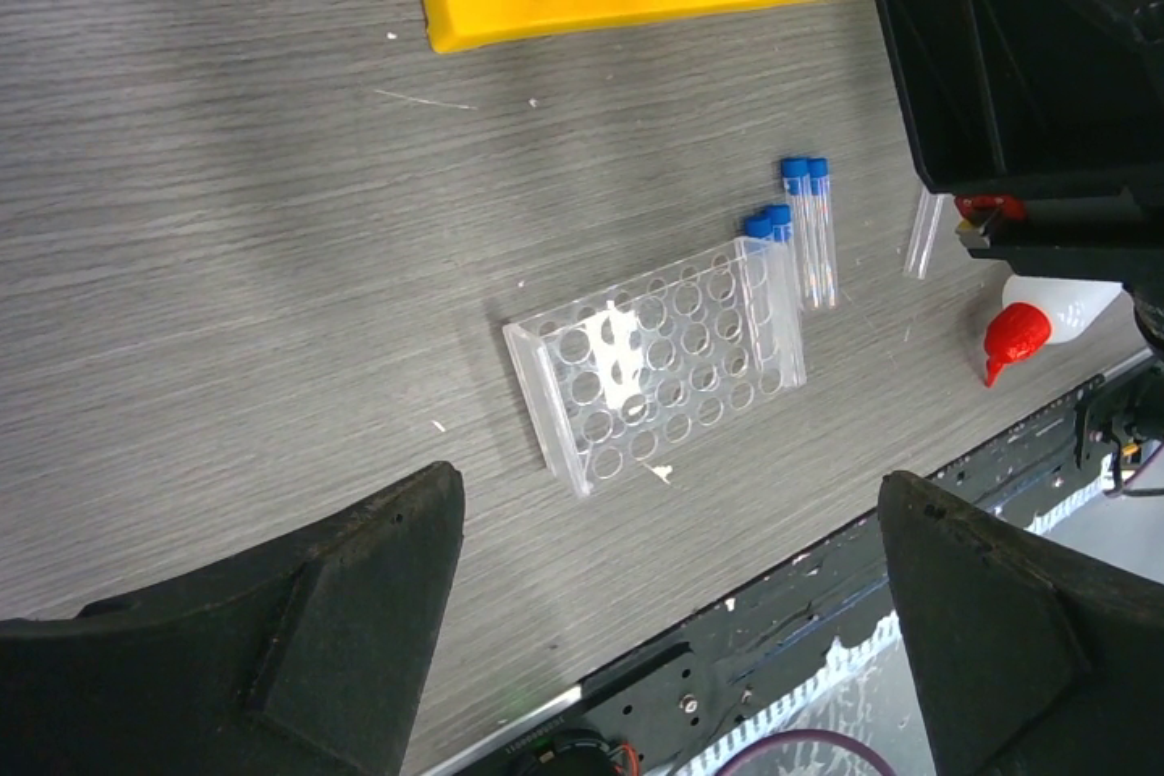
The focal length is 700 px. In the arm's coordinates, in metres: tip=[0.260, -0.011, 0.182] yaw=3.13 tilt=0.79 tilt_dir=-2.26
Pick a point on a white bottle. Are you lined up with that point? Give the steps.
White bottle: at (1054, 306)
Spot straight below the gripper: (452, 337)
Gap right in the picture ≈ 0.377 m
Gap up in the picture ≈ -0.014 m (measured in the arm's xy plane; from this camera angle, the point appears above the landing spot)
Picture right, in the arm's axes = (cos(yaw), sin(yaw)) = (cos(3.13), sin(3.13)) = (-1.000, 0.012)
Picture up, in the arm's axes = (-sin(yaw), cos(yaw)) = (-0.012, -1.000)
Move = gap right * picture right + gap up * picture up = 0.377 * (-1.000, 0.012) + (-0.014) * (-0.012, -1.000) = (-0.377, 0.019) m
New position = tip + move = (0.260, -0.011) + (-0.377, 0.019) = (-0.117, 0.008) m
Length of the move = sqrt((-0.377)^2 + 0.019^2) = 0.377 m
Lined up (within 0.02 m)? 0.377 >= 0.02, so no
